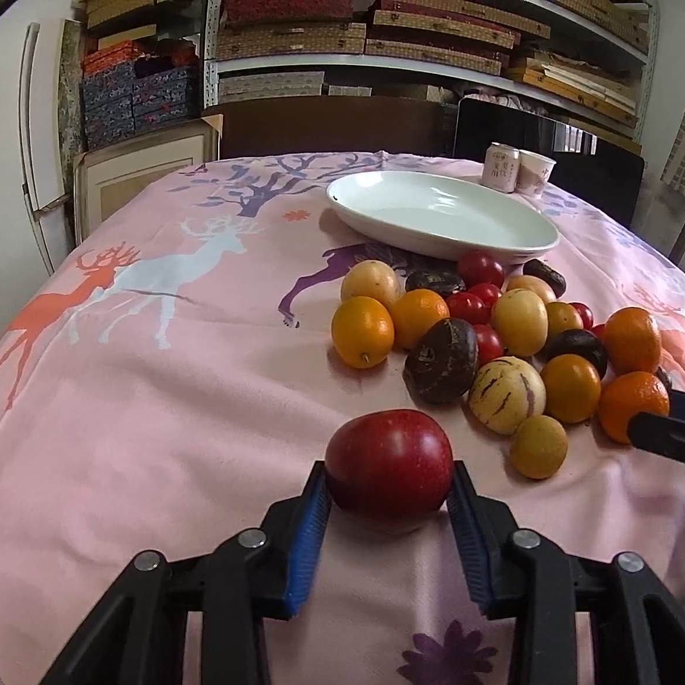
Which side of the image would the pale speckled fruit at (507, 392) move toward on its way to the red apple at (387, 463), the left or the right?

Left

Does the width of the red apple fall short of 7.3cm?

Yes

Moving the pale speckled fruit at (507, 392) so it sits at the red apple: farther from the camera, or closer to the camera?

Closer

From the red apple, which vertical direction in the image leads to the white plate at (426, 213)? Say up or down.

Up

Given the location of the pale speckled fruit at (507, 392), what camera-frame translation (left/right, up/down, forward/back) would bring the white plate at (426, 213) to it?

Right 1.0cm, then down 20.6cm, then back 22.9cm

